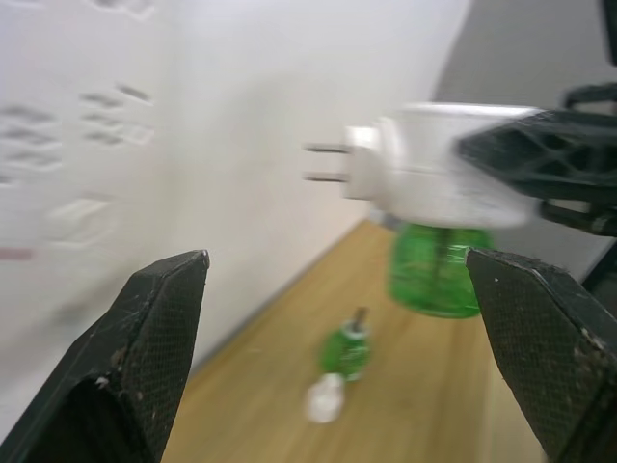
Q1. which one is more distant the green bottle at [438, 270] or pixel [590, 307]
A1. the green bottle at [438, 270]

Q2. Judging by depth only, is the small white cap at [326, 396] nearer to the viewer than pixel [603, 156]? Answer yes or no.
A2. no

Q3. depth from camera for pixel [494, 318]
A3. 0.088 meters

Q4. Tell me by how much pixel [78, 84] is farther from the camera than pixel [487, 326].
A4. 0.021 meters

